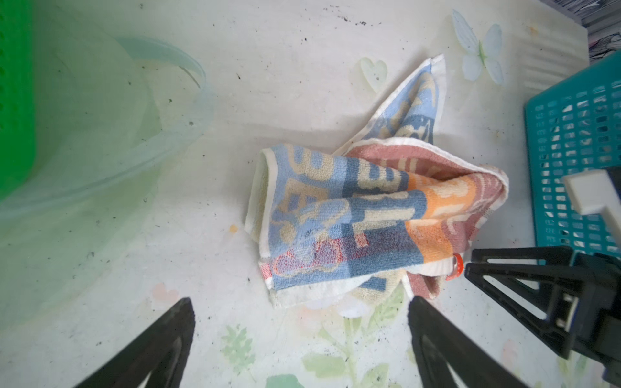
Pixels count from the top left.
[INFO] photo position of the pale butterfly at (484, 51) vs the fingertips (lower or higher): higher
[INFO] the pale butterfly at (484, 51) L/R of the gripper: right
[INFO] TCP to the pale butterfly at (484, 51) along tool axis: 27.4 cm
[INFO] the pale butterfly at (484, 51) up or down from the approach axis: up
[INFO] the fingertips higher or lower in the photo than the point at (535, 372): higher
